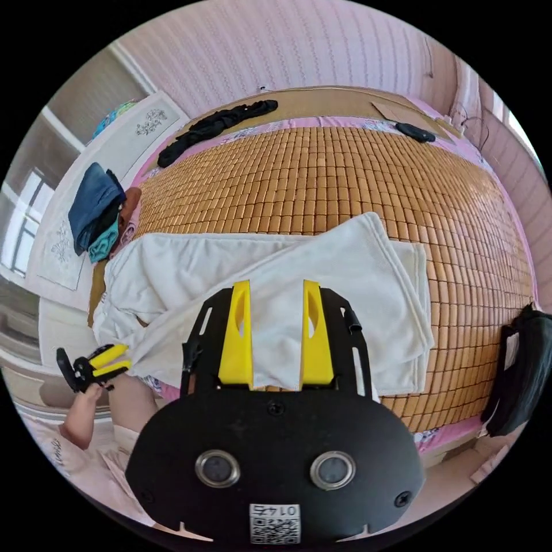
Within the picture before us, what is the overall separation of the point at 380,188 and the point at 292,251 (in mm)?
246

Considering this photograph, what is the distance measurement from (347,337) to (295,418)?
4.7 cm

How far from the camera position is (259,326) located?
0.235 metres

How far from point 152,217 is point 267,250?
508 millimetres

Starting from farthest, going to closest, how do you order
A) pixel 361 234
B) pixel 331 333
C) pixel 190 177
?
pixel 190 177
pixel 361 234
pixel 331 333

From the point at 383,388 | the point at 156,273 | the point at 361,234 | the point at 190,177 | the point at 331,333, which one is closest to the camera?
the point at 331,333

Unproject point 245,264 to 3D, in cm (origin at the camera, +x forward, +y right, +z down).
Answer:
(28.8, -5.8, -3.2)

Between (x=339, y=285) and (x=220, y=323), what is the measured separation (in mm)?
195

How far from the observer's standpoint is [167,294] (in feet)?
1.016

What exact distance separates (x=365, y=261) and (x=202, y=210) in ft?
1.332

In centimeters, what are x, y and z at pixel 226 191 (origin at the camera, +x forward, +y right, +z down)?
(37.6, -13.4, -23.8)

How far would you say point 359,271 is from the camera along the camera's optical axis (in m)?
0.230

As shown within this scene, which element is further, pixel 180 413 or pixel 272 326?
pixel 272 326

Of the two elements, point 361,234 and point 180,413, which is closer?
point 180,413

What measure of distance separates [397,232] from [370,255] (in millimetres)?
83

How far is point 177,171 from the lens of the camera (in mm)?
526

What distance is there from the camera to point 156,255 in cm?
34.9

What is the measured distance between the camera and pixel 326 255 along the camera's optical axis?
25.1 centimetres

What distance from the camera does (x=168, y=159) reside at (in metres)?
0.590

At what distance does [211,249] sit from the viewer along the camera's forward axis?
1.043 feet

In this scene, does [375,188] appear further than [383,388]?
Yes

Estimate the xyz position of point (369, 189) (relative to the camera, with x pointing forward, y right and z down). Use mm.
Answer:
(276, 195, -195)

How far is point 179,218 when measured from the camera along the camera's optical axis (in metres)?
0.400
